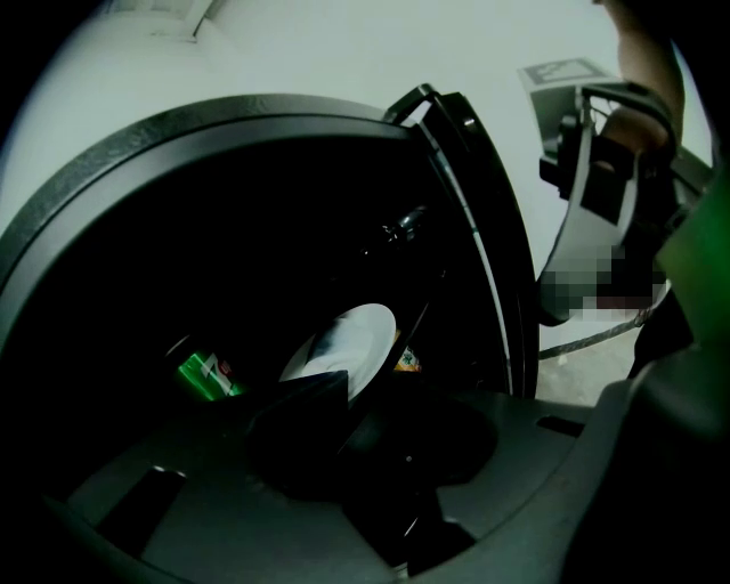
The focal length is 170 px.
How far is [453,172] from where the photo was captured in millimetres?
165

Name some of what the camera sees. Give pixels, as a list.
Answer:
- green can (207, 374)
- white plate (347, 338)

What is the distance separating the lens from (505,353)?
25.8 centimetres

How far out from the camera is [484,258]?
0.202 metres

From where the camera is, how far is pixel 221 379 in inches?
4.69

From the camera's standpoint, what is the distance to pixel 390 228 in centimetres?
16.9

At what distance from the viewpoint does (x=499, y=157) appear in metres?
0.128
